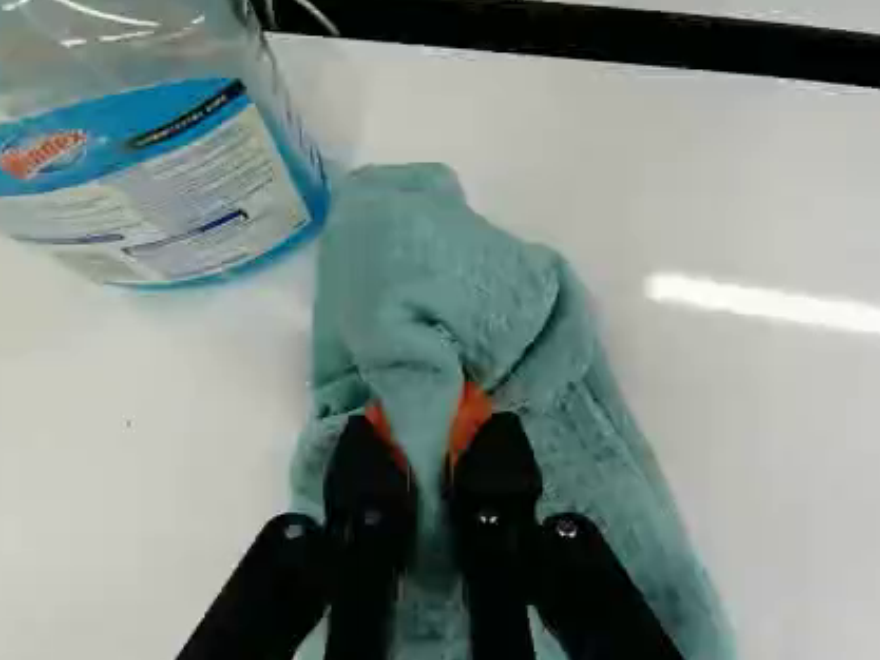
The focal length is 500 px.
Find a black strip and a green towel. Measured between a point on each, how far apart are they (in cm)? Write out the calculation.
Black strip: pixel (372, 13), depth ≈ 25.8 cm
Green towel: pixel (433, 298), depth ≈ 14.6 cm
Gap in the image plane ≈ 15.4 cm
Depth gap = 25.8 - 14.6 = 11.2 cm
Straight-line distance = √(gap in the image plane² + depth gap²) = √(15.4² + 11.2²) = 19.0 cm
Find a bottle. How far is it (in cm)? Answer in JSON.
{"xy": [146, 154], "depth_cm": 13.4}
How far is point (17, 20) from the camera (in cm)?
10.0
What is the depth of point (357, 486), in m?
0.115
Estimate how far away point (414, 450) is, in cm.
12.3
